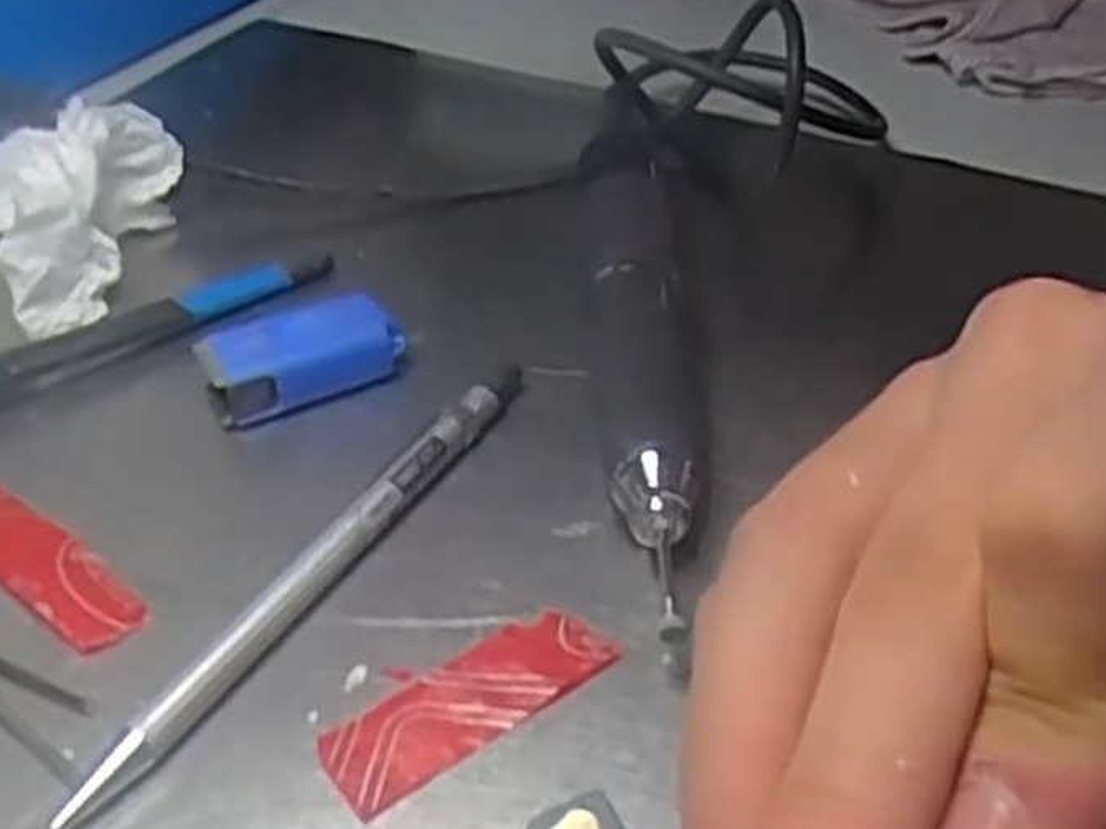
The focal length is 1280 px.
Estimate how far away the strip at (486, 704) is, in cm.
23.3
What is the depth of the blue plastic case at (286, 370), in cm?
30.8
